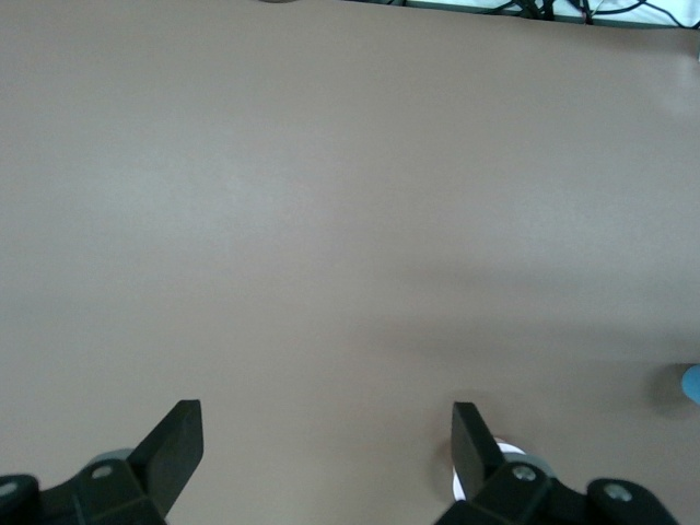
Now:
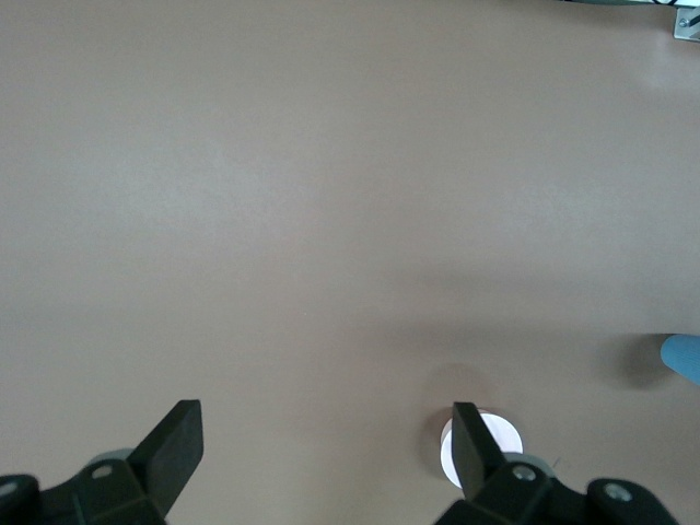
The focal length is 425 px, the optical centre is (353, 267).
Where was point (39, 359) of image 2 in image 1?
[53, 375]
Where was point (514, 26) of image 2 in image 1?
[535, 49]
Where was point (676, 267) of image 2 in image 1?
[699, 295]
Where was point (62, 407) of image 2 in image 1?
[75, 423]
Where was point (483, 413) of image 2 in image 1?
[497, 441]
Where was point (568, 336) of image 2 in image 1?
[585, 363]
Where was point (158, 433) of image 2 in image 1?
on the gripper
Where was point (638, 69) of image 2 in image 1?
[661, 93]
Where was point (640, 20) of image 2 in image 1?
[664, 43]
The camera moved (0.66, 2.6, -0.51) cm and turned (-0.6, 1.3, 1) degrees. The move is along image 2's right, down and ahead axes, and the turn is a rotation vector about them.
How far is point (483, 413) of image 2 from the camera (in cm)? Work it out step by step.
Same point in image 1: (497, 441)
Lens distortion: small
Without the rotation = (497, 441) rotated by (0.6, -1.3, -1) degrees = (489, 432)
Shift in y = 432 - 413 = 19 px
Pixels from centre = 432 - 267 = 165 px
Depth = (focal length * move down - pixels from centre * move ahead) / shift = (425 * 2.6 - 165 * (-0.51)) / 19 = (1105 - (-84.15)) / 19 = 1189.15 / 19 = 62.6 cm
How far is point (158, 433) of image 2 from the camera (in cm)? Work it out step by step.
Same point in image 1: it moves with the camera, so can't triangulate
Depth ≈ 12.8 cm
